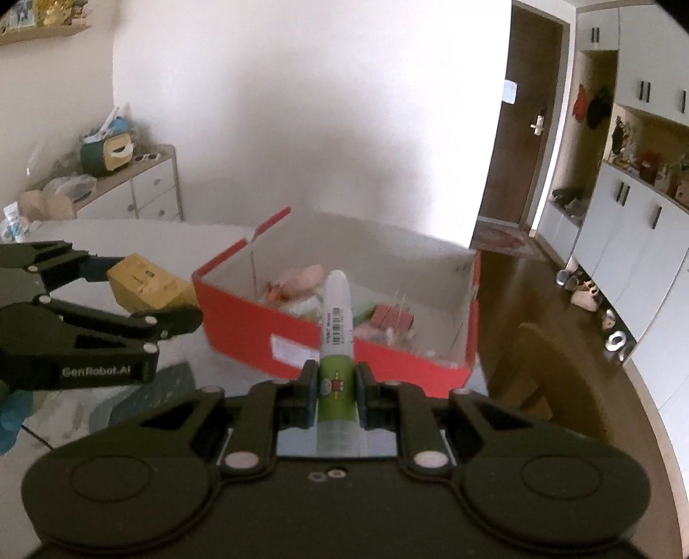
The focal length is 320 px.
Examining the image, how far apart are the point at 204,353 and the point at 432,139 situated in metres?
1.030

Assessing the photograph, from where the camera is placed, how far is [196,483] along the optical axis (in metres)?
0.049

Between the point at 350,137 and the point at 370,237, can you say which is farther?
the point at 350,137

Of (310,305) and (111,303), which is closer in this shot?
(310,305)

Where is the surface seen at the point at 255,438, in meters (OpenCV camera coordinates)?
(-0.020, 0.035, 0.070)

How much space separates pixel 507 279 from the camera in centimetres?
189.8

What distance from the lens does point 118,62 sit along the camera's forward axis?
2.787 ft

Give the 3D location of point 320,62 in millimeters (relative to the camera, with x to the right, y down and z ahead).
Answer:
(-62, -785, 889)

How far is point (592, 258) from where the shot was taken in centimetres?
164.8

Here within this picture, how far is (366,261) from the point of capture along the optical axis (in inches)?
17.35

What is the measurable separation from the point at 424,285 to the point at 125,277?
0.355m

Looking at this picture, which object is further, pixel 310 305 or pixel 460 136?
pixel 460 136

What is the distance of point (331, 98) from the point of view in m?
0.964

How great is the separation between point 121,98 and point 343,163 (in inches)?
41.06

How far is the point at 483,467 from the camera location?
0.181 ft

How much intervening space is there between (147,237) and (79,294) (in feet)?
0.662

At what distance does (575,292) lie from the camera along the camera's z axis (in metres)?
1.696

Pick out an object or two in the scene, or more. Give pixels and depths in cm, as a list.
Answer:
- wooden chair (543, 370): 36.4 cm
- red box (259, 331): 28.8 cm
- low drawer cabinet (147, 189): 97.6 cm
